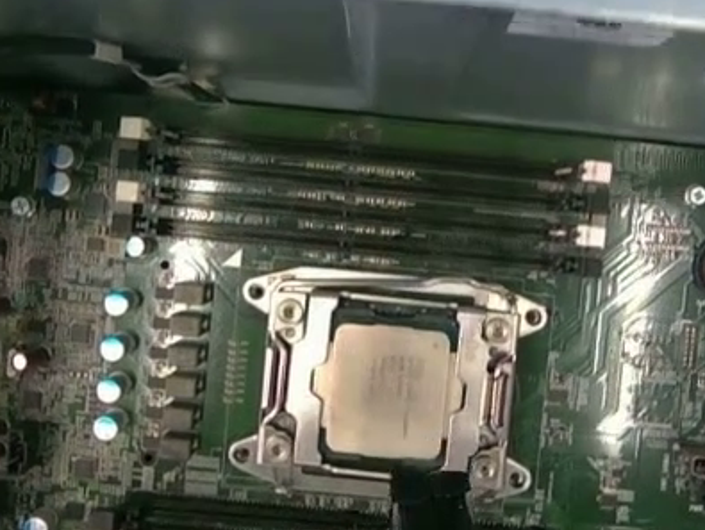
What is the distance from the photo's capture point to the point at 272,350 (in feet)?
0.780

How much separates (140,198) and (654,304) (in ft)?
0.570

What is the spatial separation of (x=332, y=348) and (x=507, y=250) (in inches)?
2.64

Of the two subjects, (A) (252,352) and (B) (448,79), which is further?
(A) (252,352)

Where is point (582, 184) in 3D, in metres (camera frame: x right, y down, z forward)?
(0.074, -0.026, 0.223)

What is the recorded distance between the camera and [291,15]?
144 mm

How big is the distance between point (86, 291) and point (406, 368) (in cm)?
11.1

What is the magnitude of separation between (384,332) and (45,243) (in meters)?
0.119

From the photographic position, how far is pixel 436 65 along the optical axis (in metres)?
0.168

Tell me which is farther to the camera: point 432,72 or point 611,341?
point 611,341

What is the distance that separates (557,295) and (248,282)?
10.5cm

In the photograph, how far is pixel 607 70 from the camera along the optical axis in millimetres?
155

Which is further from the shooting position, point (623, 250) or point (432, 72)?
point (623, 250)

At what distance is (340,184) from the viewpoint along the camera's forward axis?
0.238 meters

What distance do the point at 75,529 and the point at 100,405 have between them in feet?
0.141

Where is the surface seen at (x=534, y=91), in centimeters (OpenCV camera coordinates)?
(4.8, -4.6, 18.5)

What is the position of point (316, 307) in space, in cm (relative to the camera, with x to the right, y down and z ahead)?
(-1.2, 1.4, 23.6)

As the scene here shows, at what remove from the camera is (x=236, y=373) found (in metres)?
0.244

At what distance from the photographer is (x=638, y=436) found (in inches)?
9.49

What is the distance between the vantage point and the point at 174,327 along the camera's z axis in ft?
0.777

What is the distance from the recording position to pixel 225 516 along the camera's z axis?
0.801 ft
